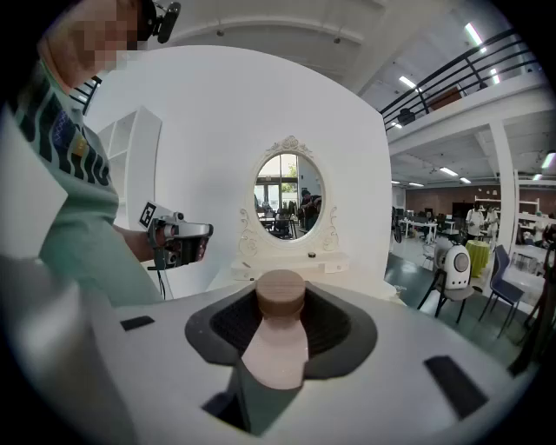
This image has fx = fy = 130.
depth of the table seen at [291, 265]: 75.8 cm.
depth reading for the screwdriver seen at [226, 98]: Can't see any screwdriver.
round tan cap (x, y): [280, 296]
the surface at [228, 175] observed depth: 75.2 cm.
